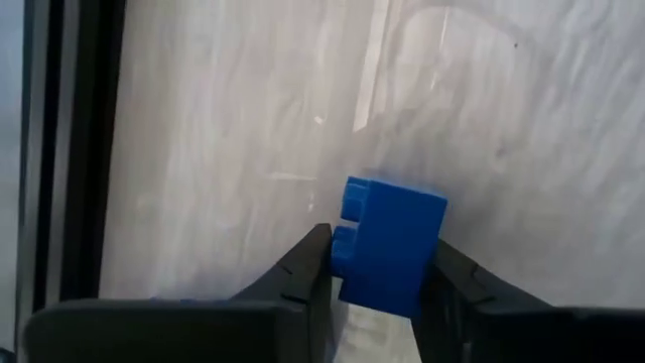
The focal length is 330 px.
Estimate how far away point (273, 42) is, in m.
0.112
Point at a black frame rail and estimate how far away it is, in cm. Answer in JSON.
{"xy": [70, 151], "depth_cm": 11.7}
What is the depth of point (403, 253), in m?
0.079
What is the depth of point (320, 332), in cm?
8.0
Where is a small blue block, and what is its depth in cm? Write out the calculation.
Position in the image: (392, 242)
Edges: (368, 307), (398, 185)
Size in pixels = sqrt((398 - 368)**2 + (307 - 185)**2) = 126 px
Real size ~ 3.1 cm
Depth = focal length * real size / size in pixels = 330 * 3.1 / 126 = 8.1 cm
